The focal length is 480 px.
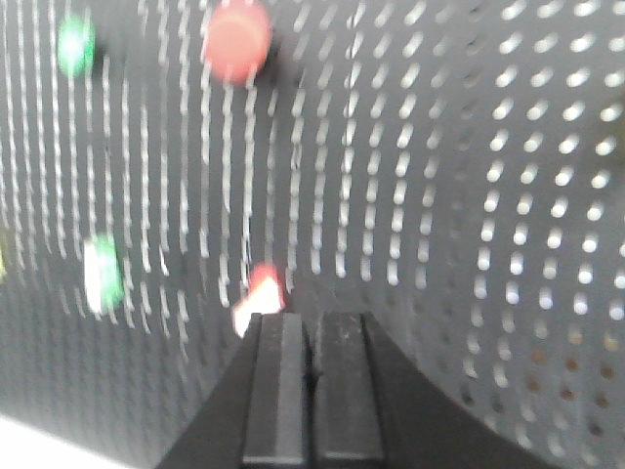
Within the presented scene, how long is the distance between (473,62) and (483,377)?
17.0 centimetres

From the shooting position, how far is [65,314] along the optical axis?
1.260 ft

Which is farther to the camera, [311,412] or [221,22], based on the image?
[221,22]

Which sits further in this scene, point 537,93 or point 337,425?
point 537,93

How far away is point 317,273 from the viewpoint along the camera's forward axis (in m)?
0.30

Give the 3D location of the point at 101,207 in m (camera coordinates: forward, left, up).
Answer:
(0.353, 0.153, 0.009)

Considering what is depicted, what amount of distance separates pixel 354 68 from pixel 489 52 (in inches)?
2.76

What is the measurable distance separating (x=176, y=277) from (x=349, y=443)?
0.28 metres

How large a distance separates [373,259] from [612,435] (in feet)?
0.50

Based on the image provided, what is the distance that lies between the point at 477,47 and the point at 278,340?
20.9cm

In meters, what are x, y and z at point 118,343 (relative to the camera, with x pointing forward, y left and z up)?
(0.367, 0.145, -0.093)

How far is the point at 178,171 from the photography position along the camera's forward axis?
32.3cm

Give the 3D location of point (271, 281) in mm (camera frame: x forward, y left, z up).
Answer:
(305, 25, -39)

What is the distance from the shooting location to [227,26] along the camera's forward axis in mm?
270

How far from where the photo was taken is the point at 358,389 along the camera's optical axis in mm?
83

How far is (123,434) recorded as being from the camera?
15.04 inches

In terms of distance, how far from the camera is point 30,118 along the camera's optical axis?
14.51 inches

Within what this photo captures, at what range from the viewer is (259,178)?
302 mm

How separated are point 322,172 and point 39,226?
24.0cm

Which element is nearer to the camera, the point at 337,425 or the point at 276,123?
the point at 337,425

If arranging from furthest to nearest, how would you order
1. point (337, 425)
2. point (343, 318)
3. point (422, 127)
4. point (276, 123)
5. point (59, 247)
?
1. point (59, 247)
2. point (276, 123)
3. point (422, 127)
4. point (343, 318)
5. point (337, 425)

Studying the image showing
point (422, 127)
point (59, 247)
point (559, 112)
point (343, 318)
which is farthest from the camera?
point (59, 247)

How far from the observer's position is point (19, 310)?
0.41 metres
